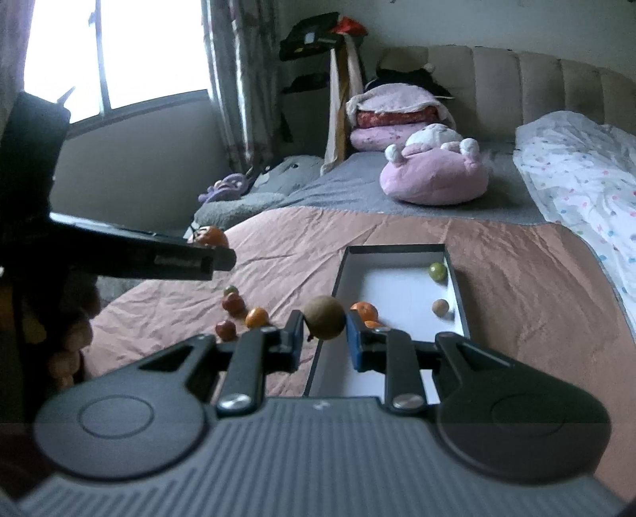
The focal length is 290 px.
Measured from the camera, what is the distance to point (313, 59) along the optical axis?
1781 mm

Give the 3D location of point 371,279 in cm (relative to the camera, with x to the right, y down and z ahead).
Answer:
(8.3, 6.2, 49.8)

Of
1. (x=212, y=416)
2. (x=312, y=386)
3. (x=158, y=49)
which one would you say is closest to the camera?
(x=212, y=416)

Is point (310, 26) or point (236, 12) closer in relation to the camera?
point (236, 12)

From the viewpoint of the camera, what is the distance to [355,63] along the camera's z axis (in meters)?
1.406

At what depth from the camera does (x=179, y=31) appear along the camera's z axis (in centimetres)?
129.6

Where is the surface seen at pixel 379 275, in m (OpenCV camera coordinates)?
(0.099, 0.056, 0.507)

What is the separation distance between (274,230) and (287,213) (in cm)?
9.3

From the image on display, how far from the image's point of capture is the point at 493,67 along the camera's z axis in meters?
1.446

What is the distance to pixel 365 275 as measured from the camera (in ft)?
1.681

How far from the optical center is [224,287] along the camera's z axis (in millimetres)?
535

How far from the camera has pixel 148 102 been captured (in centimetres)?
126.5

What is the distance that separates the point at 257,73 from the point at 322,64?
1.539ft

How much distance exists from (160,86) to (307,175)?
3.415ft

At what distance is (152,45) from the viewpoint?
118.9 centimetres

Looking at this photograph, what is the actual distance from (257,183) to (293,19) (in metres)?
1.493

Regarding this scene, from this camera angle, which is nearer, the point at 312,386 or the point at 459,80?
the point at 312,386

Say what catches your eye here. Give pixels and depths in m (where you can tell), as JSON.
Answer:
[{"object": "dark-rimmed box", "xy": [458, 283]}, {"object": "brown round fruit", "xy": [325, 317], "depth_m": 0.137}]
